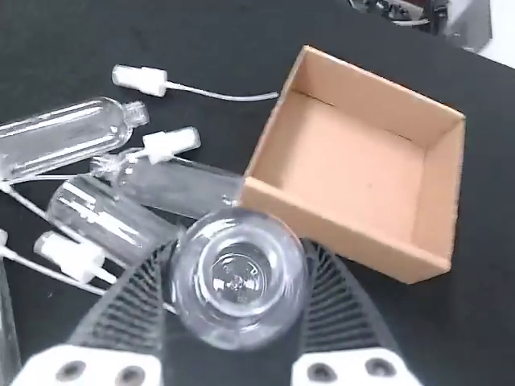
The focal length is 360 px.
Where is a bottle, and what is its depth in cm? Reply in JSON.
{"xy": [40, 144], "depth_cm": 27.8}
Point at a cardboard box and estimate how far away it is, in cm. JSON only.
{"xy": [358, 156], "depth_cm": 32.7}
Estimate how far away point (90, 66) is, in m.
0.319
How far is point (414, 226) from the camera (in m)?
0.302
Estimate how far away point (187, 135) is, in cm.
29.2
